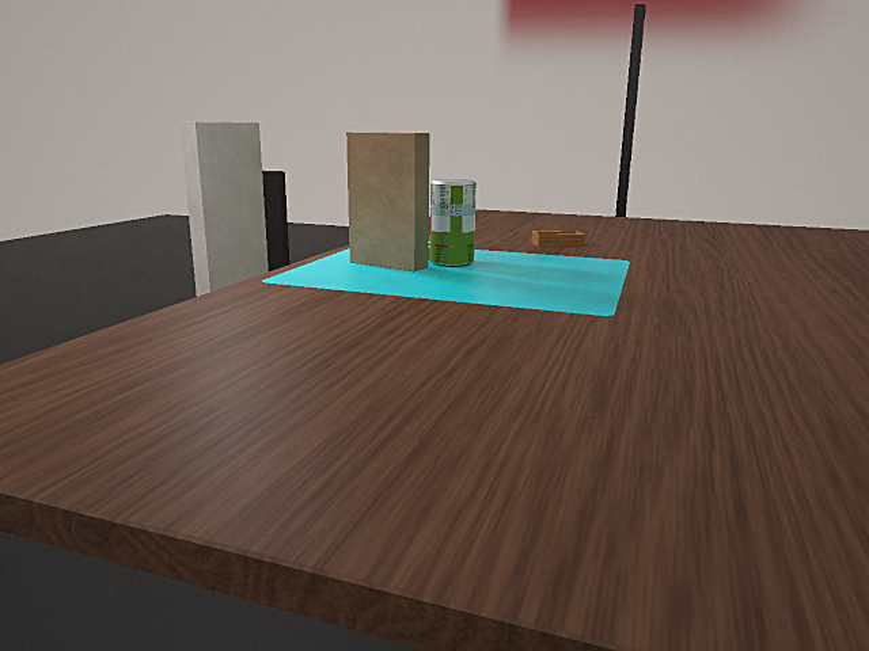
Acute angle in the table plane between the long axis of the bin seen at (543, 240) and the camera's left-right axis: 7°
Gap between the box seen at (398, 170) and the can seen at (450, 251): 1.5 cm
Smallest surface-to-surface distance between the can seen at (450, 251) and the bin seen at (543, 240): 18.4 cm
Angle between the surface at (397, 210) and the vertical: 0°
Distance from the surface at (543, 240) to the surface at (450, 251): 25.1 cm
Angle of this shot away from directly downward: 73°
